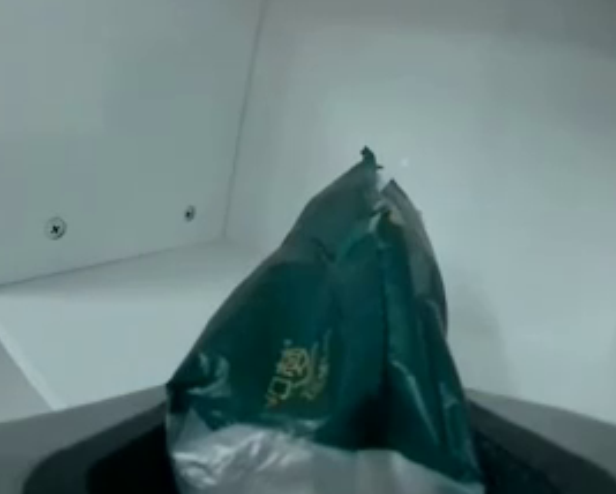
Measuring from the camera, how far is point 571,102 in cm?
22.7

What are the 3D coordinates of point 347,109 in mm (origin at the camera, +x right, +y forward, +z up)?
(37, 315, 132)

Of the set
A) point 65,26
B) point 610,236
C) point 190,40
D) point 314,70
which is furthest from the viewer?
point 314,70

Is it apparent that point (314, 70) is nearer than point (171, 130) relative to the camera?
No

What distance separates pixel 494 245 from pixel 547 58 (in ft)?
0.55

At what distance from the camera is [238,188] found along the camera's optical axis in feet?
1.26

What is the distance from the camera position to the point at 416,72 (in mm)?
279

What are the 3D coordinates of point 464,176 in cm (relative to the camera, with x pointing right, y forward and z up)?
(13.6, 28.0, 5.9)

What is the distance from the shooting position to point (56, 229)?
223 mm

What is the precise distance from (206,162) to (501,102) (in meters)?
0.28

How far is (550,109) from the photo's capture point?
236mm

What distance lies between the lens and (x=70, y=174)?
0.22 m

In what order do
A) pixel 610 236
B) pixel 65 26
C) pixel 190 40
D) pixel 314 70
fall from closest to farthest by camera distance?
1. pixel 65 26
2. pixel 610 236
3. pixel 190 40
4. pixel 314 70

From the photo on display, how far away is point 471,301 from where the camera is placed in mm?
294

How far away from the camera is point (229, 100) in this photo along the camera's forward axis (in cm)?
33.5

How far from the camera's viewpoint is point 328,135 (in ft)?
1.08

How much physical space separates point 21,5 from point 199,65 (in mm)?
161

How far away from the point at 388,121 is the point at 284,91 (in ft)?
0.39

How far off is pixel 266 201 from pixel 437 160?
0.596 ft

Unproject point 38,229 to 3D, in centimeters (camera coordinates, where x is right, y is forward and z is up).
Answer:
(-18.9, 21.1, 0.8)

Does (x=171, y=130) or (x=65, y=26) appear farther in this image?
(x=171, y=130)

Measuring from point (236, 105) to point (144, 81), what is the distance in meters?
0.12

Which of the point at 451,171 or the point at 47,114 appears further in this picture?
the point at 451,171
